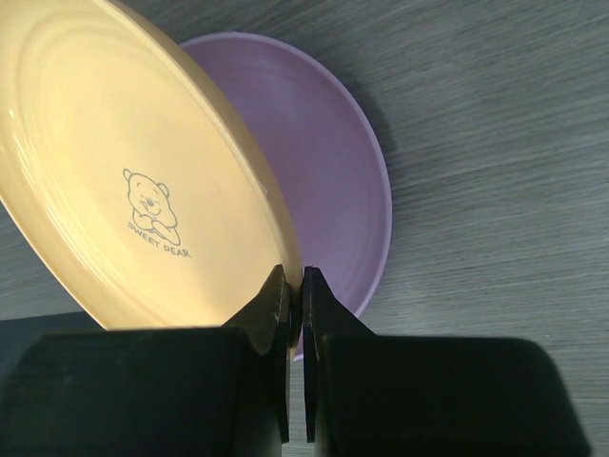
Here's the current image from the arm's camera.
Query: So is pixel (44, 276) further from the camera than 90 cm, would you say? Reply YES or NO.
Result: NO
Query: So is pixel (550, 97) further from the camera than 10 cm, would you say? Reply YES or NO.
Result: YES
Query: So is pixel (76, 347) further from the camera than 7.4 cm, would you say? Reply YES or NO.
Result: NO
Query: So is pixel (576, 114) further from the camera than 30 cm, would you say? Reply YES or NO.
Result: NO
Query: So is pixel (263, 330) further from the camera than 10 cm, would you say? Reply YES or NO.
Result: NO
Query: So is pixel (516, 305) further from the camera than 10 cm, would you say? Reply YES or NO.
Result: YES
